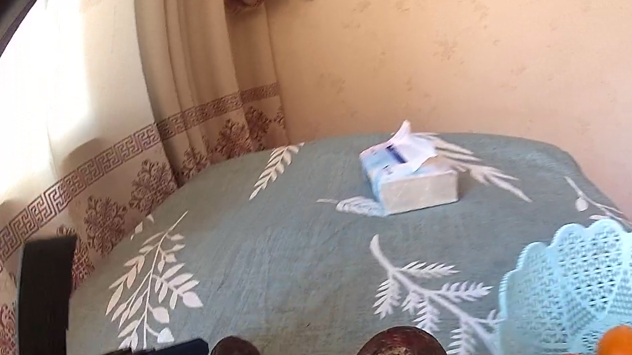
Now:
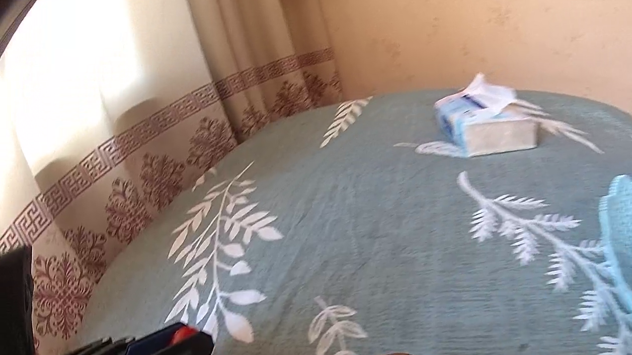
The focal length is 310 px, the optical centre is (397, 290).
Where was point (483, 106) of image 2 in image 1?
[403, 161]
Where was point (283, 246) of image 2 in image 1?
[202, 315]
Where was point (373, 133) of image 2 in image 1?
[299, 186]
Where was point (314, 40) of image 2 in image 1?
[261, 75]
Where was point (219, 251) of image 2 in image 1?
[148, 314]
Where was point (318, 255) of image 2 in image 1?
[231, 328]
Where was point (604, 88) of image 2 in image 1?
[549, 119]
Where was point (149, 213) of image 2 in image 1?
[92, 261]
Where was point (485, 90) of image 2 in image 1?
[410, 139]
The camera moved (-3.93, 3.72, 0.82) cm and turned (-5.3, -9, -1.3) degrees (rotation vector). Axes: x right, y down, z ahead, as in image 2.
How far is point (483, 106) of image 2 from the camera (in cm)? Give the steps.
Match in image 1: (403, 161)
Lens distortion: too large to triangulate
Depth ≈ 31.2 cm
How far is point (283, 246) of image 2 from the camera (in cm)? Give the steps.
Match in image 1: (202, 315)
Lens distortion: too large to triangulate
Depth ≈ 28.0 cm
